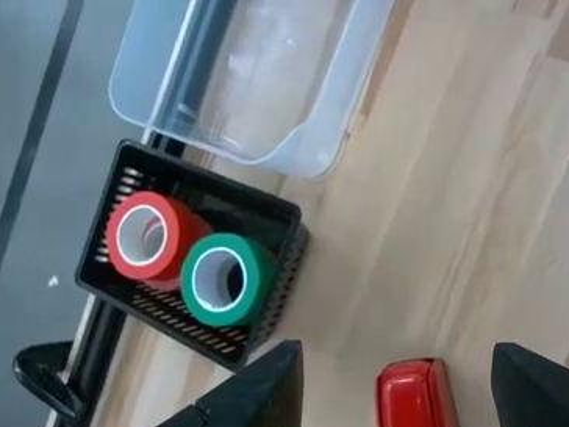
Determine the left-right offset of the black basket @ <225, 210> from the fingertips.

0.107 m left

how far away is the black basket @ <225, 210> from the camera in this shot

0.384 m

